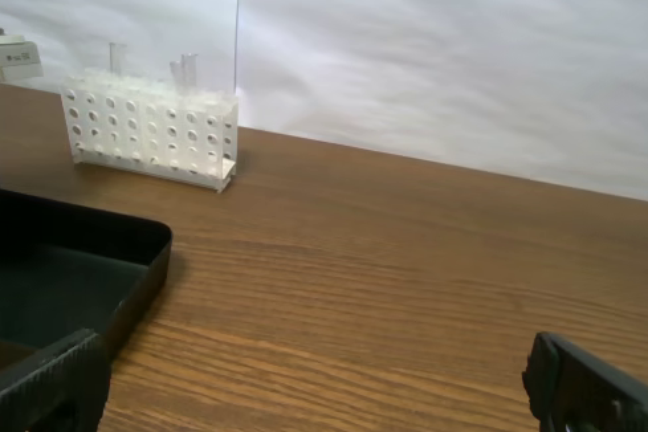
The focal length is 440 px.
Within the frame, could more equal-width items be lined up side by side to the left of the white perforated plastic rack @ x=149, y=127 than to its right?
no
Does the white perforated plastic rack @ x=149, y=127 lie within pixel columns width / 2 to width?
no
